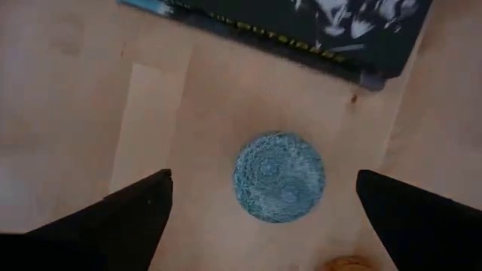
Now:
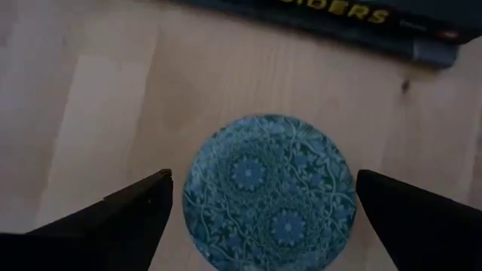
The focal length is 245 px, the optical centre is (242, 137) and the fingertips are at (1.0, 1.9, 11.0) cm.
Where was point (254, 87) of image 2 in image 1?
[257, 93]
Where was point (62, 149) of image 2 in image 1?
[125, 132]
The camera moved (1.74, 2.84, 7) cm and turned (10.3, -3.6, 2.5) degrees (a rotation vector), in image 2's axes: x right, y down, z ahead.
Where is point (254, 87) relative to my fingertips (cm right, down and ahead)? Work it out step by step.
Match in image 1: (257, 93)
Lens distortion: small
With the camera's turn undone = (257, 93) rotated by (-10.3, 3.6, -2.5) degrees = (271, 136)
Disparity in y = 136 - 87 = 49 px
Pixels from centre = 136 - 137 = -1 px
Depth = (focal length * move down - pixels from centre * move ahead) / disparity = (245 * 2.84 - (-1) * 7) / 49 = (695.8 - (-7)) / 49 = 702.8 / 49 = 14.3 cm
Right of the camera = (x - centre x) * depth / focal length = (254 - 242) * 14.3 / 245 = 0.7 cm
Down from the camera = (y - centre y) * depth / focal length = (87 - 137) * 14.3 / 245 = -2.9 cm
Offset = (right, down, depth) - fingertips = (0.7, -2.9, 14.3) - (1.0, 1.9, 11.0) = (-0.3, -4.8, 3.3) cm
Between the fingers? no
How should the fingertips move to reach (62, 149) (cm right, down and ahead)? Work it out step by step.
Match in image 1: (125, 132)
Lens distortion: small
With the camera's turn undone = (125, 132) rotated by (-10.3, 3.6, -2.5) degrees = (143, 181)
Disparity in x = 143 - 62 = 81 px
Pixels from centre = 143 - 242 = -99 px
Depth = (focal length * move right - pixels from centre * move ahead) / disparity = (245 * 1.74 - (-99) * 7) / 81 = (426.3 - (-693)) / 81 = 1119.3 / 81 = 13.8 cm
Right of the camera: about -10.3 cm
Down from the camera: about 0.7 cm
Offset = (right, down, depth) - fingertips = (-10.3, 0.7, 13.8) - (1.0, 1.9, 11.0) = (-11.3, -1.2, 2.8) cm
Between the fingers? no
